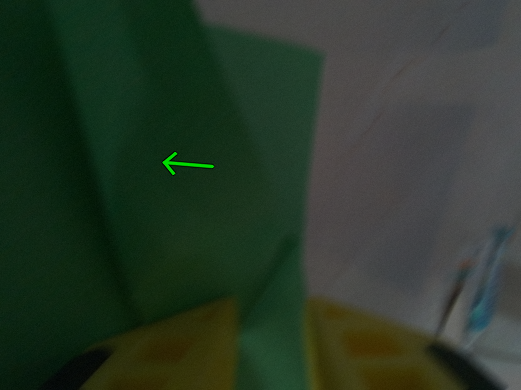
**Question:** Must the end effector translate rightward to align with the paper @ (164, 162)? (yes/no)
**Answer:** No.

